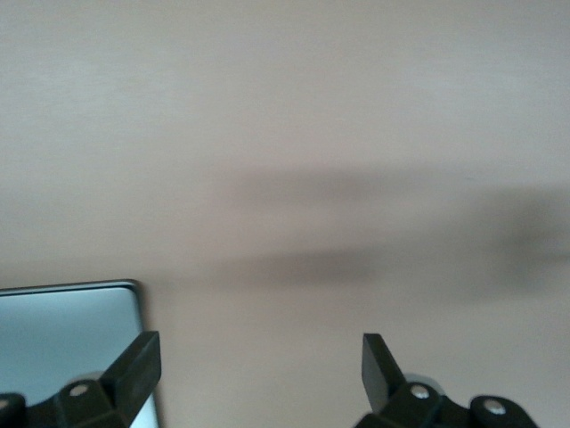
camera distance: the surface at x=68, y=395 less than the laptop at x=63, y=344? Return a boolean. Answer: True
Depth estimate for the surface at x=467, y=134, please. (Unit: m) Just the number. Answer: 0.331
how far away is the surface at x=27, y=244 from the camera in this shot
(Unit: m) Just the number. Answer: 0.304
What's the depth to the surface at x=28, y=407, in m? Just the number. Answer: 0.104
